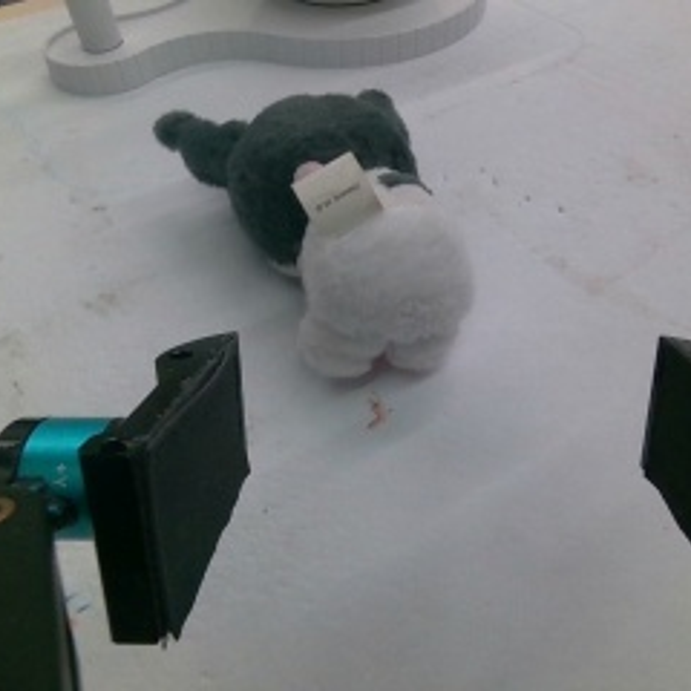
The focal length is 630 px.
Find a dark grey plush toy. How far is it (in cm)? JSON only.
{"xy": [243, 156], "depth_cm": 19.5}
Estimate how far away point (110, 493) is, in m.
0.070
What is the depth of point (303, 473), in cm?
17.5
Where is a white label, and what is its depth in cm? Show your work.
Pixel: (338, 194)
Opposite edges: (320, 167), (354, 224)
Apparent span = √((354 - 320)² + (224 - 167)²) = 66 px
Real span ≈ 1.7 cm
Depth = focal length × real span / apparent span = 630 × 1.7 / 66 = 16.2 cm
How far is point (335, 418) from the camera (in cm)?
18.7
